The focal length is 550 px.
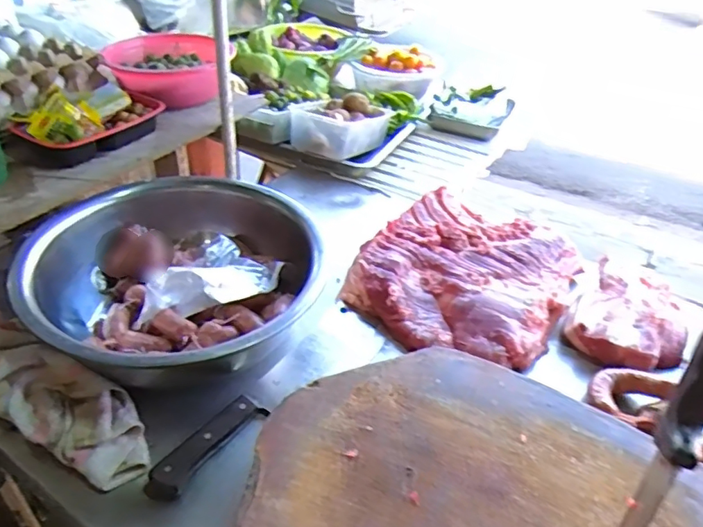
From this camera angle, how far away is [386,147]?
1.187 metres

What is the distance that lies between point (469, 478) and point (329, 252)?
59.3 cm

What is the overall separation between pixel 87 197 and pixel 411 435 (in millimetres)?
578

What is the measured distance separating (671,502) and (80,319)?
0.700 metres

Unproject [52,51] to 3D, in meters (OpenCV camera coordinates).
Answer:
(-0.494, -0.350, 0.890)

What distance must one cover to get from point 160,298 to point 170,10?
38.18 inches

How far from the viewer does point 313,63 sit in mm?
1374

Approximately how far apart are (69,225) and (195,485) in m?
0.400

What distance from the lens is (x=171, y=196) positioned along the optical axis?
803 millimetres

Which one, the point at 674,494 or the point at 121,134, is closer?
the point at 674,494

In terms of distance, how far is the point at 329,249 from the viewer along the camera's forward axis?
1030 mm

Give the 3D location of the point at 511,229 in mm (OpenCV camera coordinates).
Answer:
(258, -54, 890)

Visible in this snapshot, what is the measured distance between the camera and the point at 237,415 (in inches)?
24.78

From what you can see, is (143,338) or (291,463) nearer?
(291,463)

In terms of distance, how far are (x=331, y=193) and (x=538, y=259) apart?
16.31 inches

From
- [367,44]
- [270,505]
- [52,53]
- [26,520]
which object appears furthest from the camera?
[367,44]

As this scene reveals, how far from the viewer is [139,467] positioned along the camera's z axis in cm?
58.4

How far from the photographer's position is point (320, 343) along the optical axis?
740 millimetres

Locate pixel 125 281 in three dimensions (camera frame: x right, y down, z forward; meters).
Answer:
(-0.324, 0.026, 0.775)

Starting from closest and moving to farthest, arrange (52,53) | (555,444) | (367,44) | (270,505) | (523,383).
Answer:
(270,505), (555,444), (523,383), (52,53), (367,44)

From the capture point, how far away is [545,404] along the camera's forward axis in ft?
1.886

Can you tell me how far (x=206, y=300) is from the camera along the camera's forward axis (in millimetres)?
610
